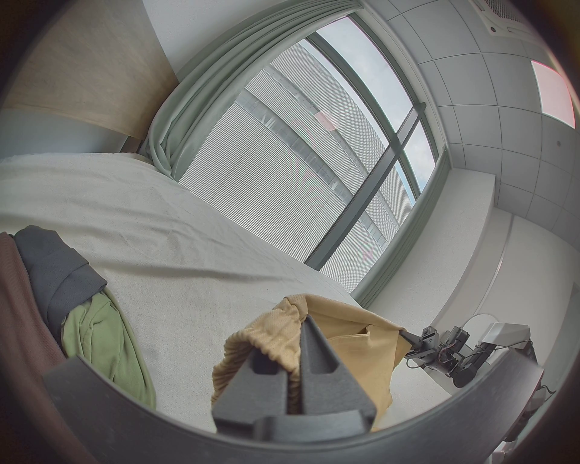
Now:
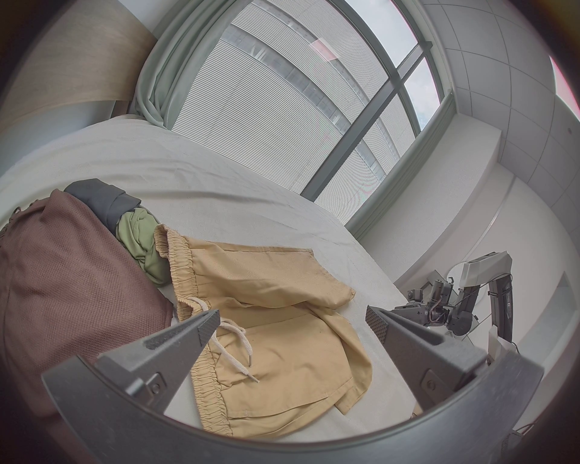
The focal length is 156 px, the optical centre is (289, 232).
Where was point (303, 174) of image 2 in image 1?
[307, 243]
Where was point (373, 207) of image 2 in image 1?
[378, 274]
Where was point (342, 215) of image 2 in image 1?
[346, 285]
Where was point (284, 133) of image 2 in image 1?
[291, 201]
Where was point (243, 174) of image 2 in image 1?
[247, 242]
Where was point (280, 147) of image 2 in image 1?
[286, 215]
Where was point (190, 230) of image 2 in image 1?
[176, 334]
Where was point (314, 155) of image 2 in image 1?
[319, 223]
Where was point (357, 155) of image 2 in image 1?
[361, 223]
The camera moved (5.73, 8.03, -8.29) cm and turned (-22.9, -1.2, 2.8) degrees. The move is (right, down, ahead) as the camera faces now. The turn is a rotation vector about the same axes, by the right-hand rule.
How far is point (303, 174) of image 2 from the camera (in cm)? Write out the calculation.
In image 1: (307, 243)
Lens distortion: small
Without the rotation = (307, 243) rotated by (22.9, 1.2, -2.8) degrees = (310, 178)
Shift in x = 310 - 303 = 7 px, too small to triangulate
Depth by eye ≈ 142.8 cm
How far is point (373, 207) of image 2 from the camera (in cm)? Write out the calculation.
In image 1: (378, 274)
Lens distortion: too large to triangulate
Depth by eye ≈ 175.7 cm
